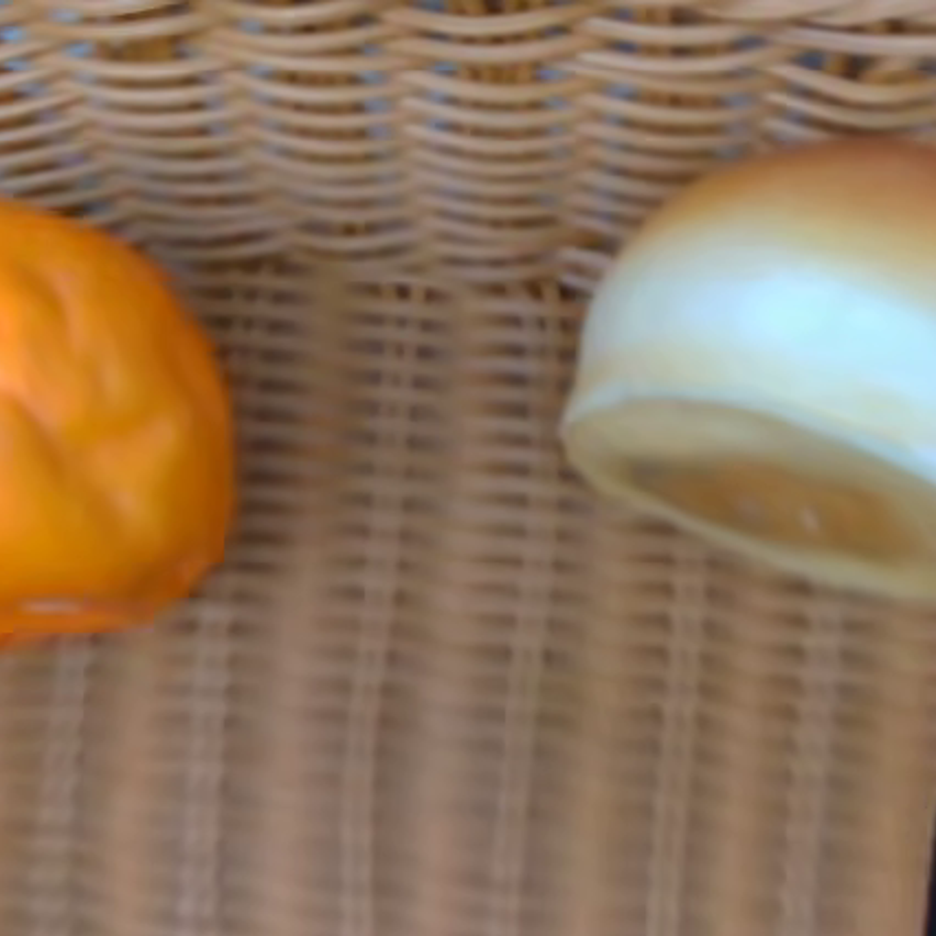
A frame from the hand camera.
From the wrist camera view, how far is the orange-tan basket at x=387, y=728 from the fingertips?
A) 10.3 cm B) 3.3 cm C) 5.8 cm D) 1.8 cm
A

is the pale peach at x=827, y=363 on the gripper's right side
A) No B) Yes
B

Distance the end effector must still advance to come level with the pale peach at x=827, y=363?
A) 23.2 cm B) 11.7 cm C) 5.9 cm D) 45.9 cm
C

